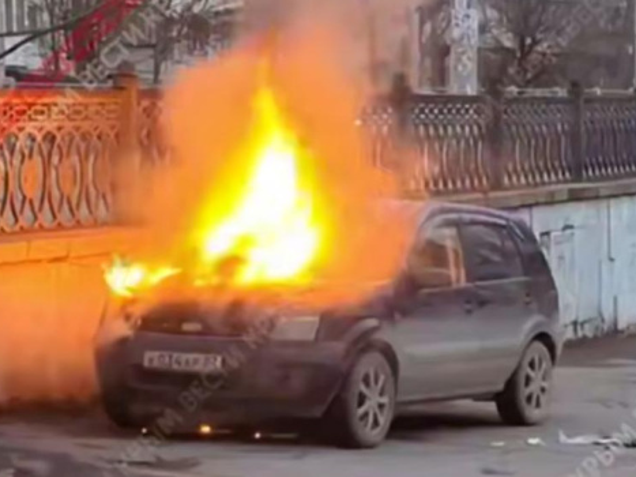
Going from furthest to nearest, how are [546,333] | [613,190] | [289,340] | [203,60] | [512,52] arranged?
[512,52]
[613,190]
[203,60]
[546,333]
[289,340]

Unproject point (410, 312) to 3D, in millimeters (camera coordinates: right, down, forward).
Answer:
(599, 480, 12242)

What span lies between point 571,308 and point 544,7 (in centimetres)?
2112

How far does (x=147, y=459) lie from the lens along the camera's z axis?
1137 centimetres

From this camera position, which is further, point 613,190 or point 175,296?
point 613,190

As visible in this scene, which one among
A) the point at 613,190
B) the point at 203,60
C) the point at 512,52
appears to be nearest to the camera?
the point at 203,60

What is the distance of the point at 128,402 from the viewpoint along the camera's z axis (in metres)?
11.9

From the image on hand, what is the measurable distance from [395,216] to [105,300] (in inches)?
82.4

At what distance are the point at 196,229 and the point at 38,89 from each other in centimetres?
179

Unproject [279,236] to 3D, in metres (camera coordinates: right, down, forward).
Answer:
(-0.25, -0.01, 12.48)

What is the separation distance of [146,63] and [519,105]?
23.1 ft

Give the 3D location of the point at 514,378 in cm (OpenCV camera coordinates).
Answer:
(141, 101, 1364)

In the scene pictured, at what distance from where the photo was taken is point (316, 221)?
12570mm

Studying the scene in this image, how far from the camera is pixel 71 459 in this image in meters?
11.3

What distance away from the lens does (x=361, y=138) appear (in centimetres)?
1694

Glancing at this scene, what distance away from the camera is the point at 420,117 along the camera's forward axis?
18.5m

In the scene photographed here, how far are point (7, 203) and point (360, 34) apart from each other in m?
3.29

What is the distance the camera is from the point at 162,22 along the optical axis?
25485 mm

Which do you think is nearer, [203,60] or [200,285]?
[200,285]

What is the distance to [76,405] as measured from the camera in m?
13.7

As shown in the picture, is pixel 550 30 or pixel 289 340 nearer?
pixel 289 340

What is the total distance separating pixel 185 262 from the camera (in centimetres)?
1231

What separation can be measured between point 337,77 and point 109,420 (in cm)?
410
